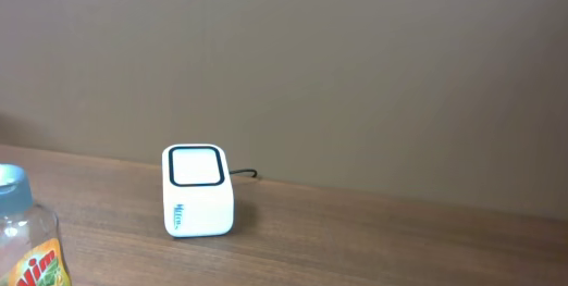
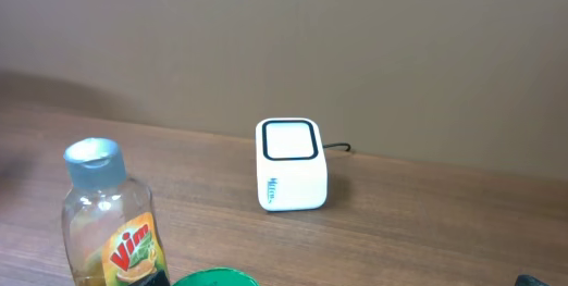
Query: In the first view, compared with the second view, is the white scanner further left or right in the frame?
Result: Left.
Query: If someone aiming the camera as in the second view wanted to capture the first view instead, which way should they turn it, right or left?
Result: Right.
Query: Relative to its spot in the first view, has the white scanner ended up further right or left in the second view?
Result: Right.
